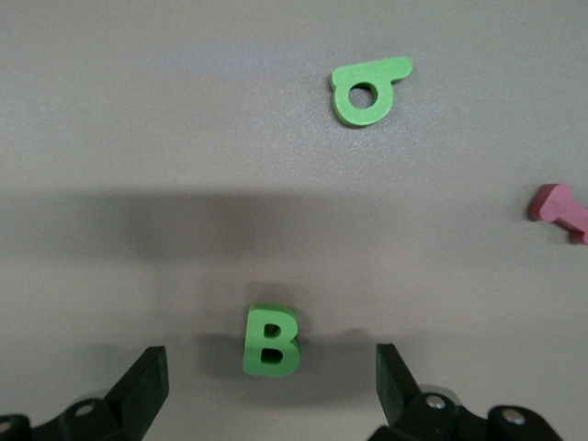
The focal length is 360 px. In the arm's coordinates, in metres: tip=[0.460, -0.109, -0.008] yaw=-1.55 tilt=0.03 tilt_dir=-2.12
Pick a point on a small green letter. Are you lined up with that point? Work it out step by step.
Small green letter: at (272, 353)
Going straight down, the gripper lands at: (272, 351)
Gap right in the image ≈ 0.000 m
Gap up in the image ≈ 0.001 m
Image right, in the arm's axes = (cos(yaw), sin(yaw)) = (cos(-1.55), sin(-1.55)) = (0.021, -1.000)
Image up, in the arm's axes = (-sin(yaw), cos(yaw)) = (1.000, 0.021)
Move = gap right · image right + gap up · image up = 0.000 · (0.021, -1.000) + 0.001 · (1.000, 0.021) = (0.001, 0.000) m
Target = tip + move = (0.460, -0.109) + (0.001, 0.000) = (0.461, -0.109) m
Length of the move = √(0.001² + 0.000²) = 0.001 m
Lined up (within 0.02 m)? 0.001 < 0.02, so yes
